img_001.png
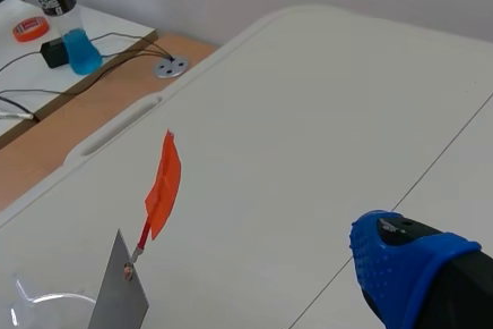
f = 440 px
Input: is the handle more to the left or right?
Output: left
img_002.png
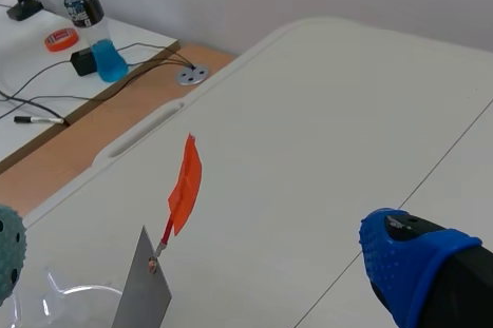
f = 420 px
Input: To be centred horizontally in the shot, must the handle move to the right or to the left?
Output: right
